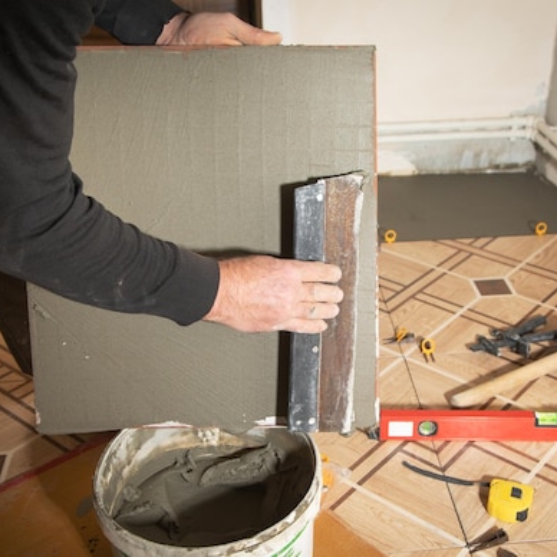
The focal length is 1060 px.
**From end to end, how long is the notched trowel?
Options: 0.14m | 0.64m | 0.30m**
0.30m

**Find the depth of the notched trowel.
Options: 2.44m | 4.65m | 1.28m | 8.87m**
1.28m

